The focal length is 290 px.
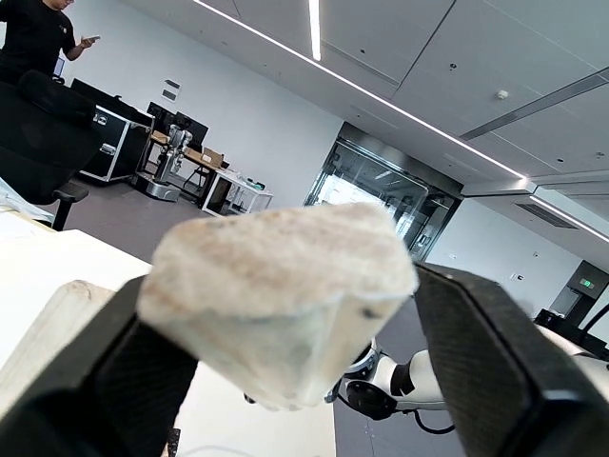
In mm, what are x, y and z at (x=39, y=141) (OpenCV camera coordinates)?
(-1228, -487, 1293)

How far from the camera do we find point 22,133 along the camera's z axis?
1.26 m

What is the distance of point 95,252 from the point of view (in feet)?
2.11

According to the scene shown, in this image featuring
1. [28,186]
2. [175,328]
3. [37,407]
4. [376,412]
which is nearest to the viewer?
[37,407]

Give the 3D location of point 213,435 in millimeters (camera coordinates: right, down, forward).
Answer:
(-128, 247, 381)

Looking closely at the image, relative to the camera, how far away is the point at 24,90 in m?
1.27

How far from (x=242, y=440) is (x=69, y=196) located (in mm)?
1190

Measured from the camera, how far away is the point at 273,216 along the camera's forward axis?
7.2 cm

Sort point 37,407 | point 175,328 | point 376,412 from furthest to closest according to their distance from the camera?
1. point 376,412
2. point 175,328
3. point 37,407

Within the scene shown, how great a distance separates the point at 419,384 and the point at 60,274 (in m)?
0.63

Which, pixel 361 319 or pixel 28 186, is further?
pixel 28 186

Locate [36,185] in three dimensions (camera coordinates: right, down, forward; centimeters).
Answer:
(-120.1, -27.9, 125.4)

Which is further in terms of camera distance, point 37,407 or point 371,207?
point 371,207

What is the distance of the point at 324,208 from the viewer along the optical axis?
7.7 centimetres

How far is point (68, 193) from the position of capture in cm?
112.1

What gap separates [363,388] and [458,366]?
1.285ft

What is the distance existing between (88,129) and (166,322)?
6.142ft

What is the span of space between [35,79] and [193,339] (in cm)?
190.9

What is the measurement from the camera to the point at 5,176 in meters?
1.21

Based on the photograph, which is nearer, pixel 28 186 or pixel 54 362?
pixel 54 362

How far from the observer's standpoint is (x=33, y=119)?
50.74 inches

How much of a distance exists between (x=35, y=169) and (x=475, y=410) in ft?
5.80

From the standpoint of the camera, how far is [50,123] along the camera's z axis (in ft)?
4.34
